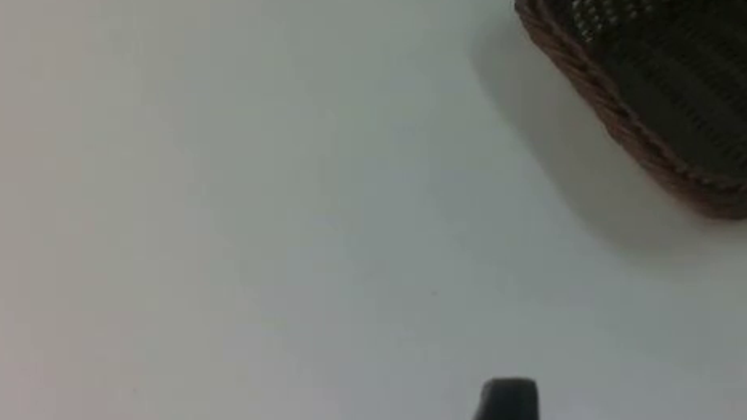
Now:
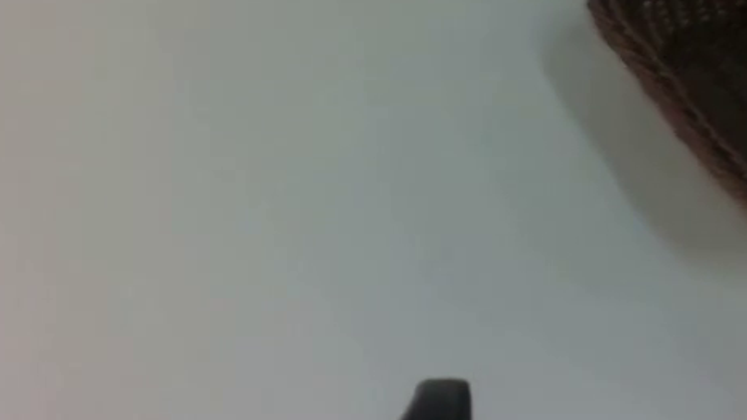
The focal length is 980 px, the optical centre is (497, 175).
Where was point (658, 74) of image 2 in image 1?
[587, 73]
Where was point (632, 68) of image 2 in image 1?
[562, 68]
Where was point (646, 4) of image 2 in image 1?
[575, 3]
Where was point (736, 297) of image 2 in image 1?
[676, 289]
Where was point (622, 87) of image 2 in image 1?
[556, 87]
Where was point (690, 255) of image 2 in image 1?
[629, 251]
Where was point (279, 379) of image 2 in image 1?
[221, 401]
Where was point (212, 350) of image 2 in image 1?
[151, 376]
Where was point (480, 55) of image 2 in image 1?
[413, 62]
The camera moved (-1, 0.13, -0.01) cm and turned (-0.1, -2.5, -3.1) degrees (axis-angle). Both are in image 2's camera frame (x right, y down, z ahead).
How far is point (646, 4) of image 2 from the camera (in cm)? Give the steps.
In image 1: (575, 3)
Lens distortion: small
With the camera's turn undone = (575, 3) rotated by (0.1, 2.5, 3.1) degrees = (628, 6)
Shift in x = 628 - 646 = -18 px
Pixels from centre = 628 - 497 = 131 px
Depth = (focal length × move right - pixels from centre × move ahead) / shift = (980 × (-1) - 131 × (-0.01)) / (-18) = (-980 - (-1.31)) / (-18) = -978.69 / (-18) = 54.4 cm
